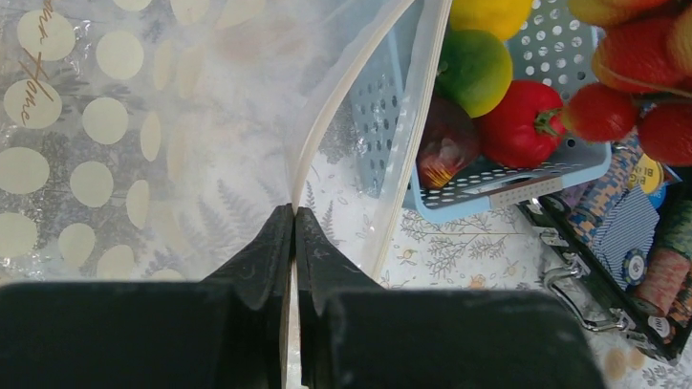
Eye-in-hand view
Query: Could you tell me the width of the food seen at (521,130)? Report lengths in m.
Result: About 0.079 metres.
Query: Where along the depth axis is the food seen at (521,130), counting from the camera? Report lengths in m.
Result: About 0.343 metres.
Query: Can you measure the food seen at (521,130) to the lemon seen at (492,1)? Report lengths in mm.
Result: About 108 millimetres.
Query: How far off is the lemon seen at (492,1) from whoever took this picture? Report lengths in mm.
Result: About 323 millimetres.
